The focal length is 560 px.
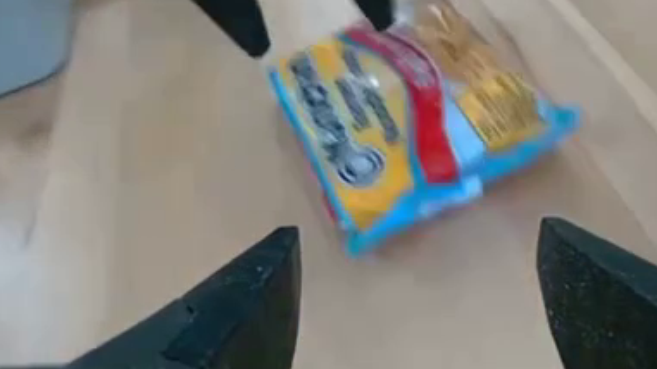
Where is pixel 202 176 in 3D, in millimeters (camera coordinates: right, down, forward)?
(-67, -5, 307)

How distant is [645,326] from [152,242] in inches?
9.92

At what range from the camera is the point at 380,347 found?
0.222 meters

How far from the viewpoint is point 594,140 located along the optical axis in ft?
0.841

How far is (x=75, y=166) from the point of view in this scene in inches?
13.38

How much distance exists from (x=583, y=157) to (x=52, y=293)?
0.261 meters

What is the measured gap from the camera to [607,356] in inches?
3.05

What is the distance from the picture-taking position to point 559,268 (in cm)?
9.1

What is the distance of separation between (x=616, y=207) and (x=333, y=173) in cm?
12.2

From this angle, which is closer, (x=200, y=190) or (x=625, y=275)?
(x=625, y=275)

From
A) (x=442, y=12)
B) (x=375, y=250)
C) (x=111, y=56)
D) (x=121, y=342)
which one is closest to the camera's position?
(x=121, y=342)

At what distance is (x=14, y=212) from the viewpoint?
1.075 ft

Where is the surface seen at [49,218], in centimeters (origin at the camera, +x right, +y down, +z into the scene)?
(-15.3, 1.8, 31.7)

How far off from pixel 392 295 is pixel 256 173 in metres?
0.105

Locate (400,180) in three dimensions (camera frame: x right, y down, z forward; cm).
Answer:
(3.2, -0.2, 24.5)

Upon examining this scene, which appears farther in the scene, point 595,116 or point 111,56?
point 111,56

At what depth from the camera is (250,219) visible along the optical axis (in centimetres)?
28.0

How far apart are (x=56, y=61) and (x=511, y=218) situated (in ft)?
1.103

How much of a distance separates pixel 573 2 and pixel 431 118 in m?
0.141

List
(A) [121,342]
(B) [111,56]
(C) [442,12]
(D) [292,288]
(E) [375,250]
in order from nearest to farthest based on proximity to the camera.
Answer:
(A) [121,342], (D) [292,288], (E) [375,250], (C) [442,12], (B) [111,56]

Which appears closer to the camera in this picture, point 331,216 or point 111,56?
point 331,216

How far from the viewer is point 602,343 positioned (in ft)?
0.257

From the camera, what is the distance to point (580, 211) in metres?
0.236
